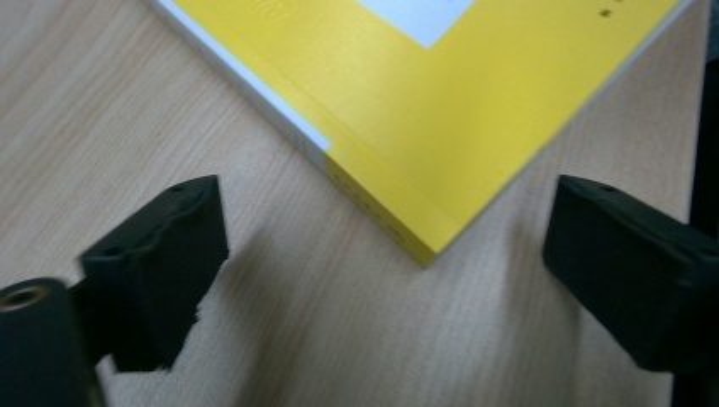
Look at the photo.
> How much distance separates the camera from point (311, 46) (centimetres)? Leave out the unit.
10.9
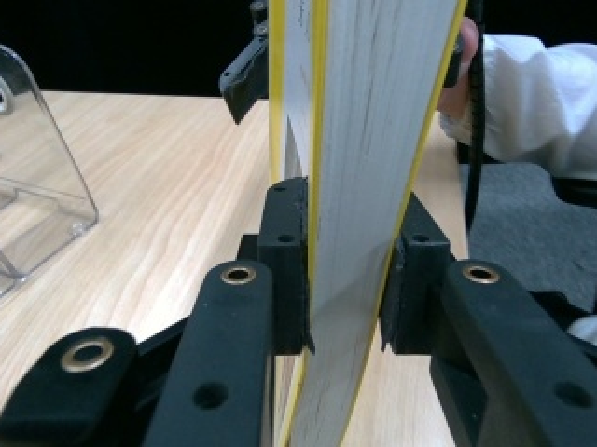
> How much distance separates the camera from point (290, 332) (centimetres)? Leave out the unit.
8.9
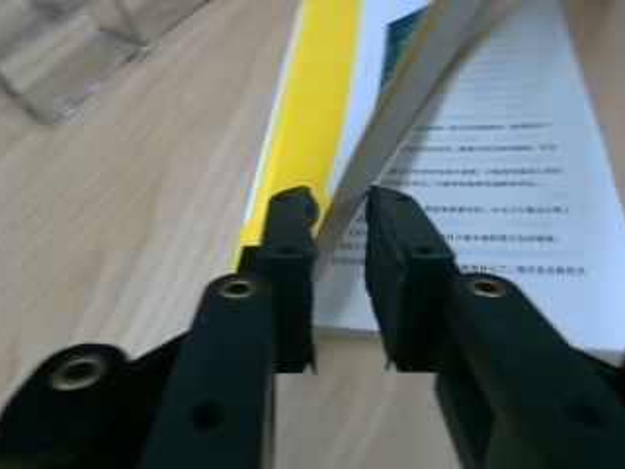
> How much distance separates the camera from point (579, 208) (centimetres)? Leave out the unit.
17.4
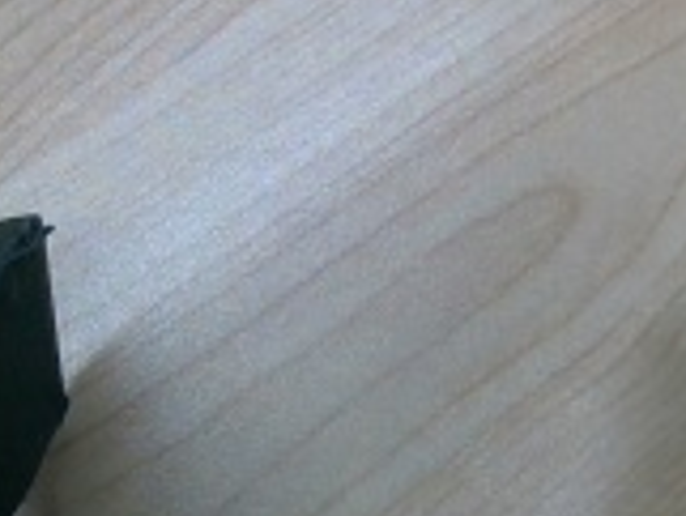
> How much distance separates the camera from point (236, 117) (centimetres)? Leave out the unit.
12.1
